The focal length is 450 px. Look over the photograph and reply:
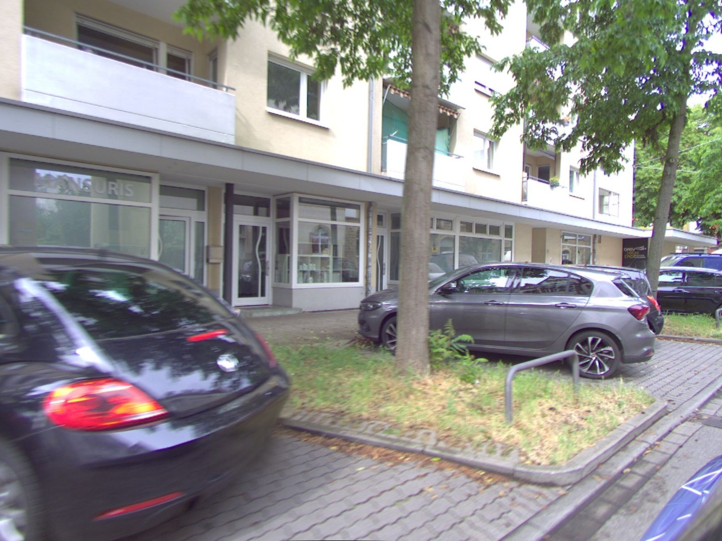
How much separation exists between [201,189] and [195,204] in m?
0.38

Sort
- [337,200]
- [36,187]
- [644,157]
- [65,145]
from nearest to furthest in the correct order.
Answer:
[65,145] < [36,187] < [337,200] < [644,157]

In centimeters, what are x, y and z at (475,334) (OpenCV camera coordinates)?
(166, 90, 664)

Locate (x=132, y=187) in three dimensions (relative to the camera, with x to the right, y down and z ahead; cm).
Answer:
(-441, -153, 838)

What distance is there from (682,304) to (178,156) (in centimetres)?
1301

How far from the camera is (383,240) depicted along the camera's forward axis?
14.7 metres

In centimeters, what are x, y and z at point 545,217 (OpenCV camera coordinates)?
(688, -193, 1715)

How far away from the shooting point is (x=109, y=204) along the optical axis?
8.08 m

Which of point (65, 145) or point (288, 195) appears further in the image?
point (288, 195)

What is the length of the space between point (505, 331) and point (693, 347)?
4.73m

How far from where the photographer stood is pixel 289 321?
9446 mm

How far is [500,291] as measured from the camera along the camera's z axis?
6.59 m

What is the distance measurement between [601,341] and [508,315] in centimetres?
121

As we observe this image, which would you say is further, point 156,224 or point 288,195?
point 288,195

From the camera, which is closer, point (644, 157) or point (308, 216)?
point (308, 216)

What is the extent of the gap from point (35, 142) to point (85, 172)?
3.97 ft

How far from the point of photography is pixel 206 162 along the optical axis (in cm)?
800

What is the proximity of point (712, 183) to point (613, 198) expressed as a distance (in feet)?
18.7

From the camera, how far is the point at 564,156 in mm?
21429

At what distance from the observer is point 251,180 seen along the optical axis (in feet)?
32.0

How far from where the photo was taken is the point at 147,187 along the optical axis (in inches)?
338

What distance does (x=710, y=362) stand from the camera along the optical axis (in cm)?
754

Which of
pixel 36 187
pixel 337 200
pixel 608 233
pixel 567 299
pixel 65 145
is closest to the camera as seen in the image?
pixel 567 299
